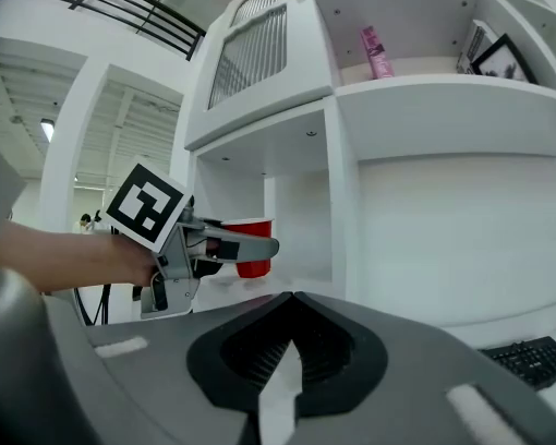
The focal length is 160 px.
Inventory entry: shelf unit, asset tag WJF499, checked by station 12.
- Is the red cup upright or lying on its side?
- The red cup is upright.
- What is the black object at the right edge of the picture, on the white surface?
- It is a computer keyboard.
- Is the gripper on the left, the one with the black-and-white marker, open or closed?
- It is partly closed, with its jaws around a red cup.
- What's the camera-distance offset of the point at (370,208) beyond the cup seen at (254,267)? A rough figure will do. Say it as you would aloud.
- One hundred sixty-four millimetres.
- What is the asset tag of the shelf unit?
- WJF499
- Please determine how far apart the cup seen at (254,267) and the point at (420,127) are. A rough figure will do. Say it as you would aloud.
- Three hundred thirty-one millimetres.
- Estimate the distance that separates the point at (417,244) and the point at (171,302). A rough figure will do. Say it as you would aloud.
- Four hundred seventy-five millimetres.
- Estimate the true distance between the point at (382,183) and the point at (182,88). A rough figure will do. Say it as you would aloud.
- One thousand nine hundred millimetres.
